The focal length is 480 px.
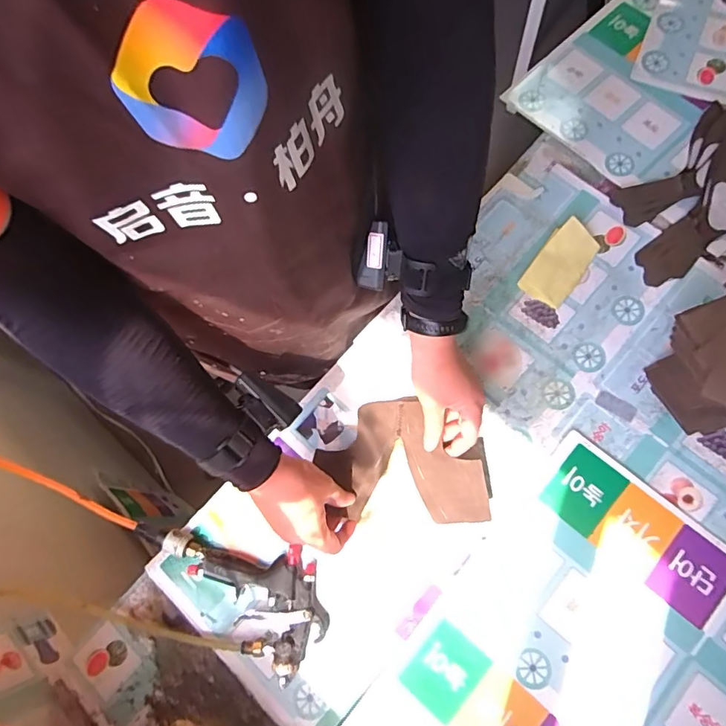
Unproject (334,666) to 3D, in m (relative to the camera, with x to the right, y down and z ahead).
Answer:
(-0.033, 0.347, 0.538)

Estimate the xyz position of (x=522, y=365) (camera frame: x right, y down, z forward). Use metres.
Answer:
(0.206, 0.004, 0.617)

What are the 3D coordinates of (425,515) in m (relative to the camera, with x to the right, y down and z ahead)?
(0.077, 0.187, 0.578)

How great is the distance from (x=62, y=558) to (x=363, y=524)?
1.870ft

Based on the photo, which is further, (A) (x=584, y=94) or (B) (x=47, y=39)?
(A) (x=584, y=94)

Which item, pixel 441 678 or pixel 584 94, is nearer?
pixel 441 678

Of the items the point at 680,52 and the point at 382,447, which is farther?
the point at 680,52

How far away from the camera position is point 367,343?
64.5 centimetres

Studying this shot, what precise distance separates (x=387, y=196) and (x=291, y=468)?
27.6 cm

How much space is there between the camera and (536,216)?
2.210 feet

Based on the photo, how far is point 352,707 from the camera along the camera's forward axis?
0.52 m

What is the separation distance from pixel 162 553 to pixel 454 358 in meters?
0.42

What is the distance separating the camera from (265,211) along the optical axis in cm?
31.4

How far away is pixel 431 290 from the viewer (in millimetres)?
447

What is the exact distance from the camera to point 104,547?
88.3cm

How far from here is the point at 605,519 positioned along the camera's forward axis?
1.830ft

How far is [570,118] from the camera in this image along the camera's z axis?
0.72 meters

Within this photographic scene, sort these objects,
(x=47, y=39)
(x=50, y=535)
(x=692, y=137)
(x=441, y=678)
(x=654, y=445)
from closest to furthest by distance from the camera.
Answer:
1. (x=47, y=39)
2. (x=441, y=678)
3. (x=654, y=445)
4. (x=692, y=137)
5. (x=50, y=535)

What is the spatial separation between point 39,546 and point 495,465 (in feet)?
2.45

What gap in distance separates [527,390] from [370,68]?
0.41 m

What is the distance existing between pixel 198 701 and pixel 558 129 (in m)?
0.89

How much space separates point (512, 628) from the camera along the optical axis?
53.5 cm

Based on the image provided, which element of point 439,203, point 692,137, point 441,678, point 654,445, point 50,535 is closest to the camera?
point 439,203
